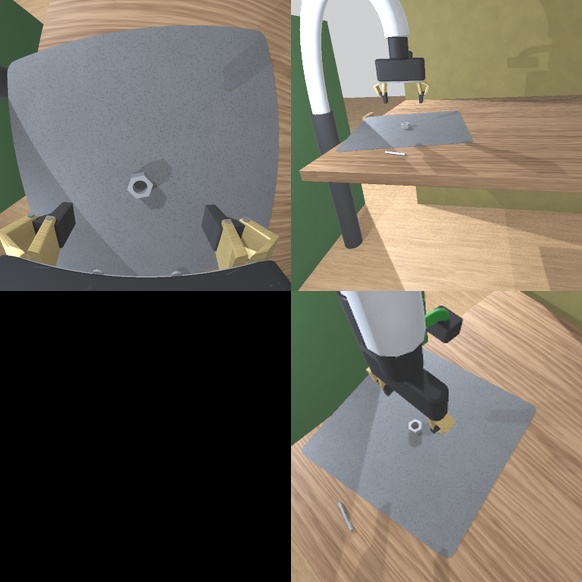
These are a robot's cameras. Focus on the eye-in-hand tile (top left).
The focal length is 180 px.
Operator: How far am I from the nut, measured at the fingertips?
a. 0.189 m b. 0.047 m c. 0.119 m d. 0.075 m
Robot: d.
